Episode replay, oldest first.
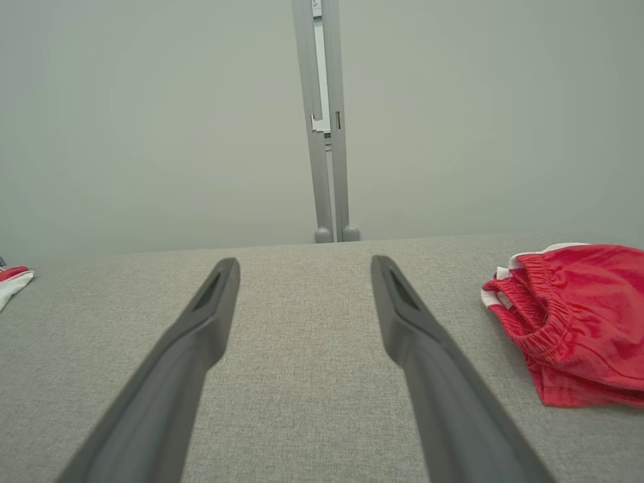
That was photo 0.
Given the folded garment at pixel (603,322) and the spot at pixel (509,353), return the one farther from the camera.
spot at pixel (509,353)
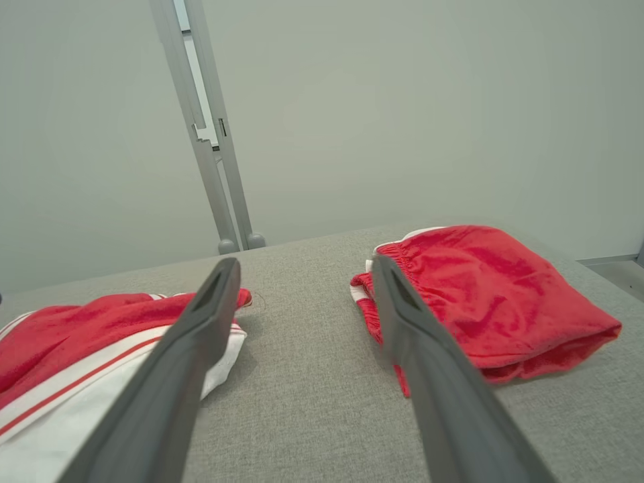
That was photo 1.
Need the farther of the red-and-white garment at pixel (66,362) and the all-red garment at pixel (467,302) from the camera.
all-red garment
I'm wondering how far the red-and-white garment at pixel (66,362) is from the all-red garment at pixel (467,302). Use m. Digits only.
0.275
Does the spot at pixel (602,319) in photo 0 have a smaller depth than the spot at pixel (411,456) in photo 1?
nope
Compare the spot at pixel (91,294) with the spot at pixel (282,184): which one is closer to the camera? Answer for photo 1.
spot at pixel (91,294)
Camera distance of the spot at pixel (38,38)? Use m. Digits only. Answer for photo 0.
0.619
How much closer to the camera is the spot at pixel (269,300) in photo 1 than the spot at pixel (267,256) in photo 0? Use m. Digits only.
0.131
